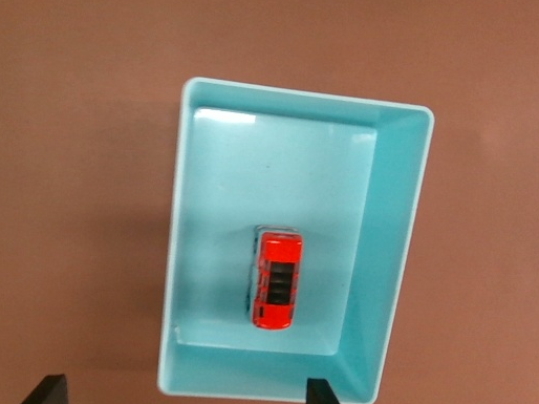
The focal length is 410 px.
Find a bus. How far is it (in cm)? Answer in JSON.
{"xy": [278, 279], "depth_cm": 45.1}
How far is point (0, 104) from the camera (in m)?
0.454
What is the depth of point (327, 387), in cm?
13.5
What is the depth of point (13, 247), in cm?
48.8
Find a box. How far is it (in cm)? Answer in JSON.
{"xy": [385, 259], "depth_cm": 43.5}
